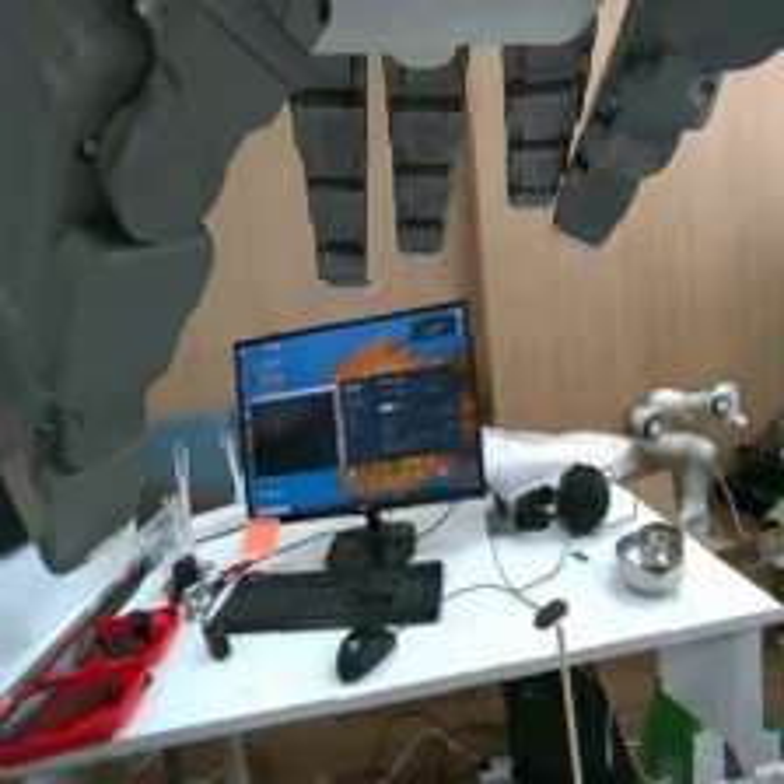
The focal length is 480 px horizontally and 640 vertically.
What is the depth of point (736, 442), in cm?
277.6
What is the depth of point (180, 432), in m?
2.532
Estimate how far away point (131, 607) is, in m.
1.038
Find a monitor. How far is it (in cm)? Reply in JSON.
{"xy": [369, 418], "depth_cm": 107.1}
